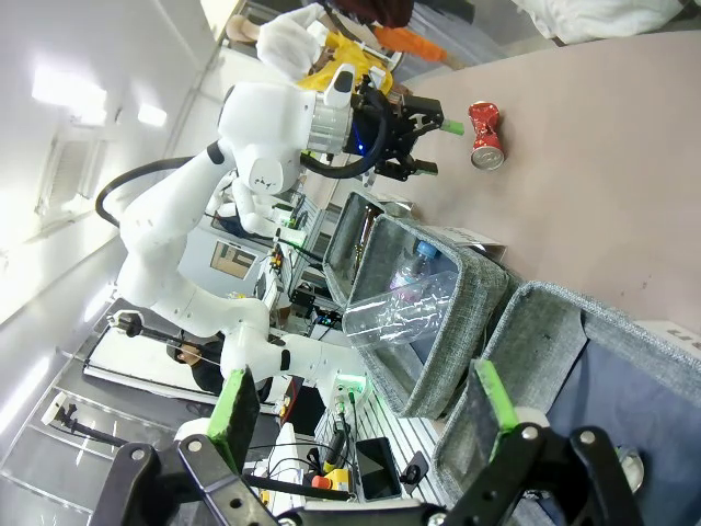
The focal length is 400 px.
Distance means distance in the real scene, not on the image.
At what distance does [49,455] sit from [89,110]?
2.944 metres

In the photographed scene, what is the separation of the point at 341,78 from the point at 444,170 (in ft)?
1.063

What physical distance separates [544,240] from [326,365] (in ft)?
2.406

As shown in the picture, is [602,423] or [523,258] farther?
[523,258]

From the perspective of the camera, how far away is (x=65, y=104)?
2.262 metres

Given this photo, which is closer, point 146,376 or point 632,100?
point 632,100

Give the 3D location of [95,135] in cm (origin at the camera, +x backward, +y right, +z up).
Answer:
(-290.0, -229.3, 121.1)

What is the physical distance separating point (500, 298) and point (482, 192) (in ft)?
0.741

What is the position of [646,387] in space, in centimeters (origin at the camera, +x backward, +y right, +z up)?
(-25.5, 24.5, -9.7)

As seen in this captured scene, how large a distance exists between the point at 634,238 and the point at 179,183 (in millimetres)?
615

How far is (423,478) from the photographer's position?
2.311 feet

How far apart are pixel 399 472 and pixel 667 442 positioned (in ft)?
1.994

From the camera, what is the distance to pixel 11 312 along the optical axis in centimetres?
221.7

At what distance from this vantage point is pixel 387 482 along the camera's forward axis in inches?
26.92

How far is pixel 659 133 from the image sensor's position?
30.4 cm

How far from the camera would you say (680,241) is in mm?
266

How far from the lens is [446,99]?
838 millimetres

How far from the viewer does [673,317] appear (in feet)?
0.845

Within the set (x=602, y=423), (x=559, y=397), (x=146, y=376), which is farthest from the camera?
(x=146, y=376)

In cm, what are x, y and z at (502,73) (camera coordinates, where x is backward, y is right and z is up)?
(-63.4, 27.6, 36.1)

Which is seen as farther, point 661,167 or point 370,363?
point 370,363

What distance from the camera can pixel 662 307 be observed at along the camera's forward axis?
0.271 metres

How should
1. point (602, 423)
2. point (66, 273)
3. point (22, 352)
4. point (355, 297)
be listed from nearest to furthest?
point (602, 423) < point (355, 297) < point (22, 352) < point (66, 273)
